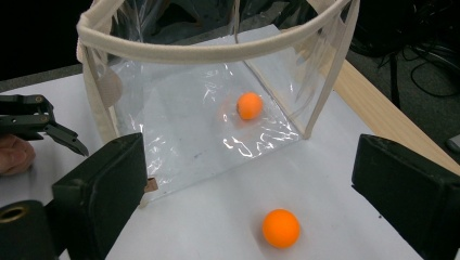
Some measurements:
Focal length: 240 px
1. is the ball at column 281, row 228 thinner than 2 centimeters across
No
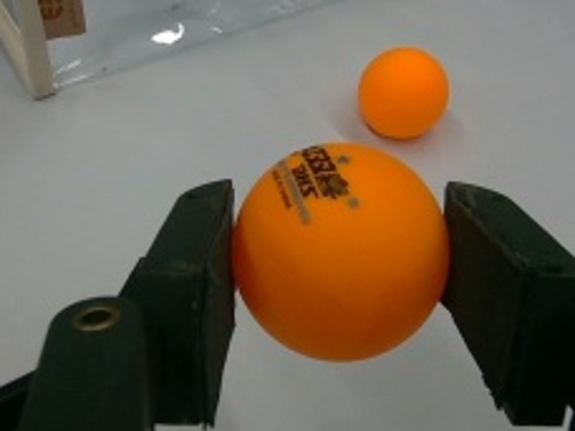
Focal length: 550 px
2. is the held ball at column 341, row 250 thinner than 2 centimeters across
No
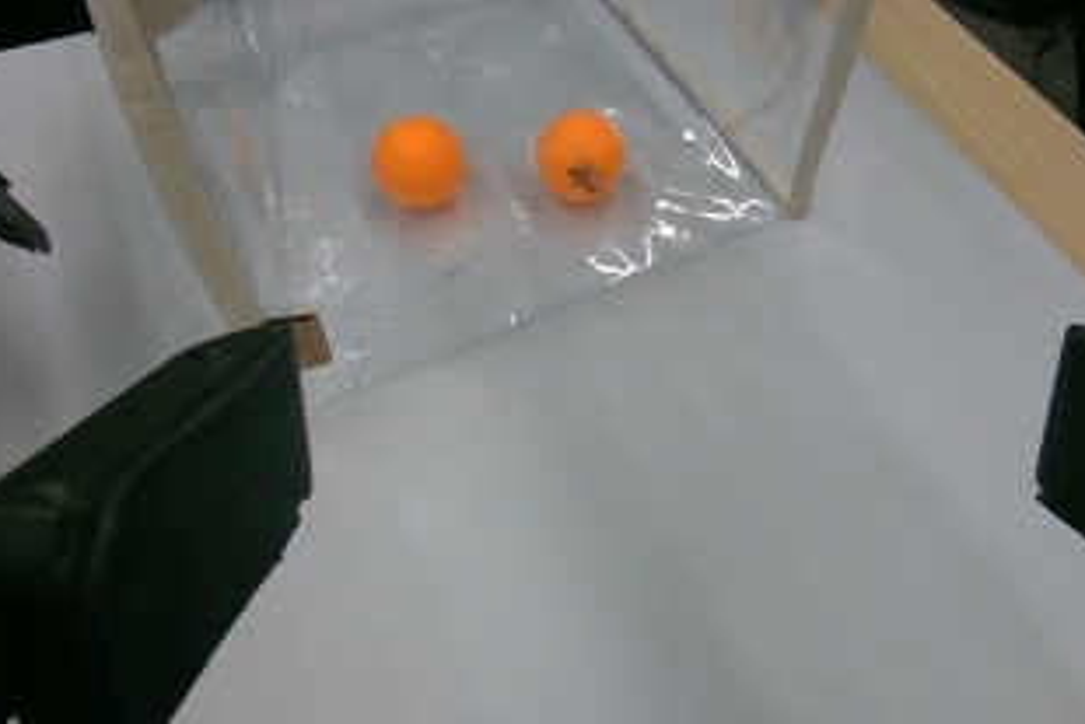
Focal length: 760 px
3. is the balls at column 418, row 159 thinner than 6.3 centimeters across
Yes
